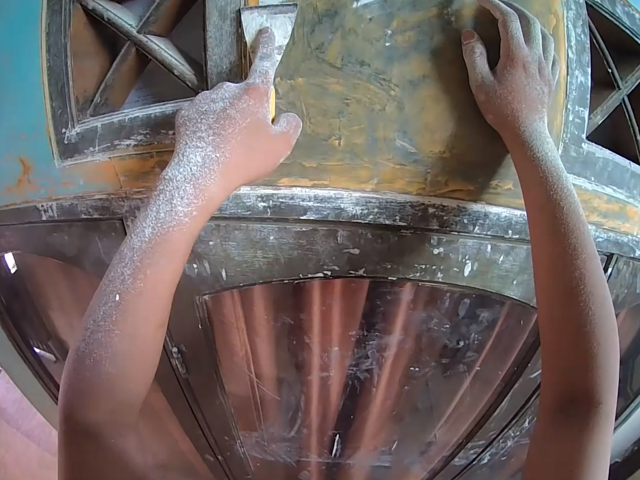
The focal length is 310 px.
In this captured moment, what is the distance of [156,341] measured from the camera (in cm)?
22.3

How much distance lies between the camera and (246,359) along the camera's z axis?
76.6 centimetres

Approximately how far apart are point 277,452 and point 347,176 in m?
0.734

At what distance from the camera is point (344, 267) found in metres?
0.387

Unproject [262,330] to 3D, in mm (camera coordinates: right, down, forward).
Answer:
(-146, 234, 770)

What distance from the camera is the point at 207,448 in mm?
697

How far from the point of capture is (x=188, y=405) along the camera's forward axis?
1.916 feet

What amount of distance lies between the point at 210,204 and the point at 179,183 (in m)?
0.029

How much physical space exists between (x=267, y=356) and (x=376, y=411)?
0.368m

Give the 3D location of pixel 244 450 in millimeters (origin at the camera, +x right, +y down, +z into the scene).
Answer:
(-193, 567, 681)

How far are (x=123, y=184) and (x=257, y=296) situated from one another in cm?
44.4

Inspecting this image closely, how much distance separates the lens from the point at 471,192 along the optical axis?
0.318 metres

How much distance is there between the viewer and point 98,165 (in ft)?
1.080

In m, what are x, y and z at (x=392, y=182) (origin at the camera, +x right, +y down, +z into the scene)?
(0.077, -0.062, 0.321)

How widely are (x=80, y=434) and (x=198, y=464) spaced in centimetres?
182.8

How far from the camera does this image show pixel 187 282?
1.389 ft

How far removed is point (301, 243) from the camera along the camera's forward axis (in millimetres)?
379
